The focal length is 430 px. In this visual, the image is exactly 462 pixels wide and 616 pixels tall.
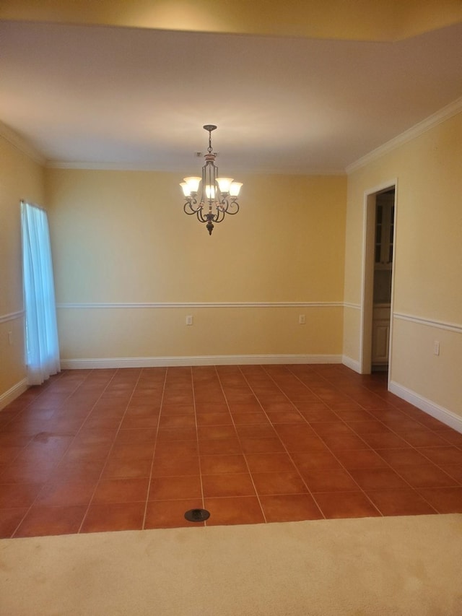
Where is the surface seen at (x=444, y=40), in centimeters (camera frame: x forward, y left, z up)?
(242, -121, 152)

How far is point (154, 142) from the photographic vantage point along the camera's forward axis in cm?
445

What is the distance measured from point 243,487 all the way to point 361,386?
2.63m

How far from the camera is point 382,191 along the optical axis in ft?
16.0

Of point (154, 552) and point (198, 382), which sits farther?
point (198, 382)

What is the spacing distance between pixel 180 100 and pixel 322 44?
1242 mm

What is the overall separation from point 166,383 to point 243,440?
1785 mm

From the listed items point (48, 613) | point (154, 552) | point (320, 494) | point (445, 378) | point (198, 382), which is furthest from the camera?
point (198, 382)

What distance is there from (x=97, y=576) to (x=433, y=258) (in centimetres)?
349

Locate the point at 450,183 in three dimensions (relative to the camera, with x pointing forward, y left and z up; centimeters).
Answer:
(358, -184, 104)

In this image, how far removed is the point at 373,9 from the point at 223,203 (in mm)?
2074

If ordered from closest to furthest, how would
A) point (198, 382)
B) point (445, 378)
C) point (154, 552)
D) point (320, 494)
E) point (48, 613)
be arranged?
point (48, 613), point (154, 552), point (320, 494), point (445, 378), point (198, 382)

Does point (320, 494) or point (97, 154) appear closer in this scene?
point (320, 494)

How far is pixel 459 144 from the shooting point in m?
3.45

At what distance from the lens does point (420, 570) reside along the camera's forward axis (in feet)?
6.32

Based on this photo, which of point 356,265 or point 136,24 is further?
point 356,265

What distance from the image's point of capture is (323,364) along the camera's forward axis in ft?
19.5

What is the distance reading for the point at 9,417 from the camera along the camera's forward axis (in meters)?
3.88

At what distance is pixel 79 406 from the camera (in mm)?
4160

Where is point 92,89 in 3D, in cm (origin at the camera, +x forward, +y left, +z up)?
(310, 100, 159)

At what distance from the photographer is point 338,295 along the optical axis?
5.95m

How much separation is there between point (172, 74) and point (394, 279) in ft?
9.75

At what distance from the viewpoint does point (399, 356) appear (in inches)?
175
